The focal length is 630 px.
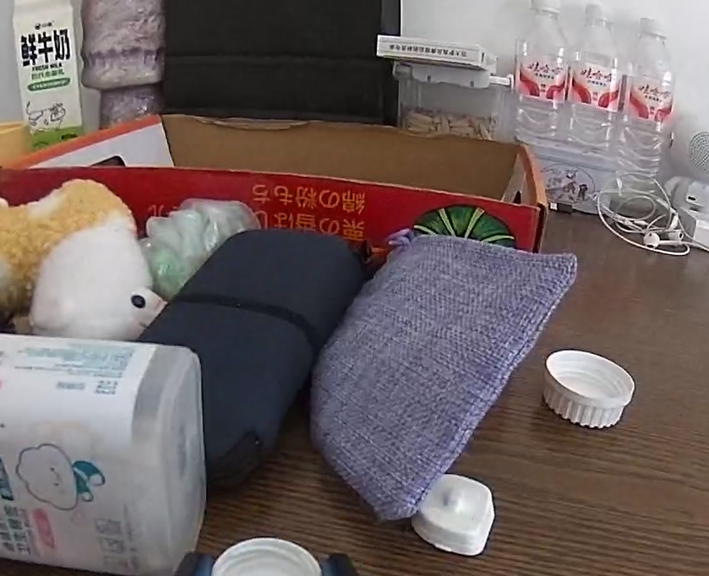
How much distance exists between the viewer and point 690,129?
24.69 inches

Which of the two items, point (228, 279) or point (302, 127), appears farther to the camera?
point (302, 127)

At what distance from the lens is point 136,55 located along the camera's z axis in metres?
0.686

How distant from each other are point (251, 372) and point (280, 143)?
0.372m

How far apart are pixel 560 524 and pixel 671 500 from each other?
0.181 feet

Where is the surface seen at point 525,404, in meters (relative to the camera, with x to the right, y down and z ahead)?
(0.076, 0.048, 0.268)

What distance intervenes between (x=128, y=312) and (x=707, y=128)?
648mm

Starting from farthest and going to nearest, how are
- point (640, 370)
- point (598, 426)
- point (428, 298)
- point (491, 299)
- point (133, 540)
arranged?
point (640, 370) → point (598, 426) → point (428, 298) → point (491, 299) → point (133, 540)

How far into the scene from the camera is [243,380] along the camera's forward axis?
0.209 m

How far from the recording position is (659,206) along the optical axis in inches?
23.96

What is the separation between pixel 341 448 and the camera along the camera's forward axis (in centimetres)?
20.3

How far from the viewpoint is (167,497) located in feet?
0.466

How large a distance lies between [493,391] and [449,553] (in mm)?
53

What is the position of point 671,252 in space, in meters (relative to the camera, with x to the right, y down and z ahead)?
(0.296, -0.046, 0.537)

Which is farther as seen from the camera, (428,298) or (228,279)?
(228,279)

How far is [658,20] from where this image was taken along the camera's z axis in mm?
640

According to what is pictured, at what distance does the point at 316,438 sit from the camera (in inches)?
8.57

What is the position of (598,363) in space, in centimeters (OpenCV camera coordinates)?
(11.4, 3.0, 27.6)

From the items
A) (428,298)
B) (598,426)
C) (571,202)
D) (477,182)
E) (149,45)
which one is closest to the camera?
(428,298)

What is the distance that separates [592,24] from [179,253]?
0.583 m

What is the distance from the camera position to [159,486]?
139mm

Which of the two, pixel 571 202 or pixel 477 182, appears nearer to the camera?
pixel 477 182

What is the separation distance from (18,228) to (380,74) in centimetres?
45.4
